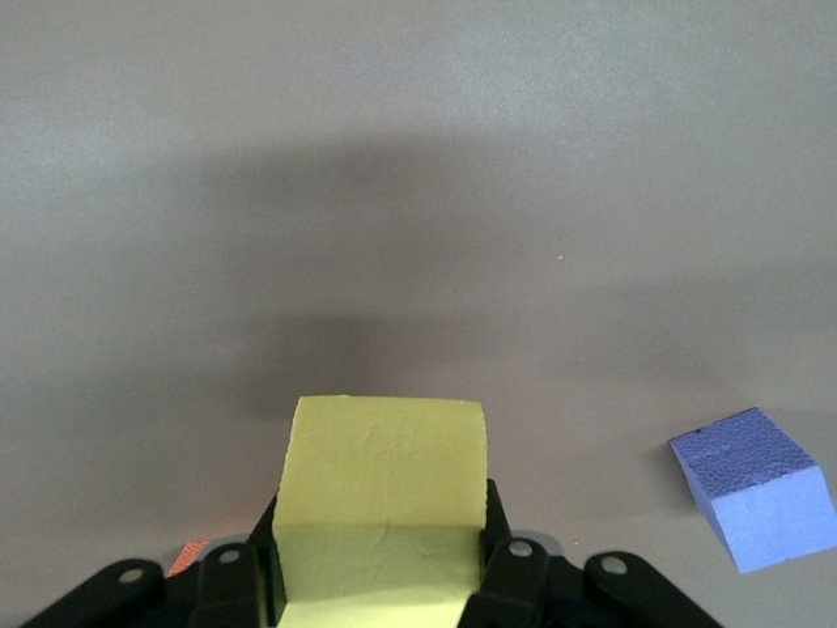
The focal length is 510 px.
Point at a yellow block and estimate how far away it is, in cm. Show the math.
Pixel: (379, 517)
Endpoints: (275, 512), (484, 512)
Apparent size = 484 − 275 = 209 px
True size ≈ 5.0 cm
Distance = focal length × true size / apparent size = 510 × 5.0 / 209 = 12.2 cm
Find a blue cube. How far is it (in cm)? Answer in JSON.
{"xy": [760, 491], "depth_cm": 27.4}
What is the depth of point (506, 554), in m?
0.113
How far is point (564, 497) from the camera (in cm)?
35.4
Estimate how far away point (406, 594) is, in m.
0.123
